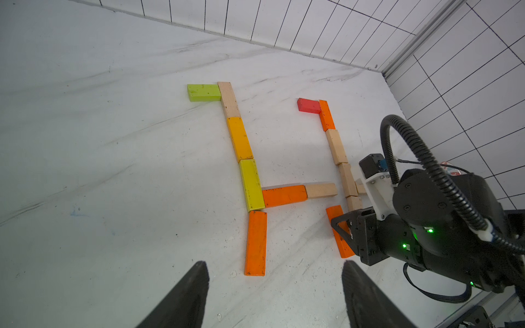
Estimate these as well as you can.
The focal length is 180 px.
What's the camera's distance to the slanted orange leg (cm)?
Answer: 28.7 cm
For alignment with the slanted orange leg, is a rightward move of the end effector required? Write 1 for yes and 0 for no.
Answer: 0
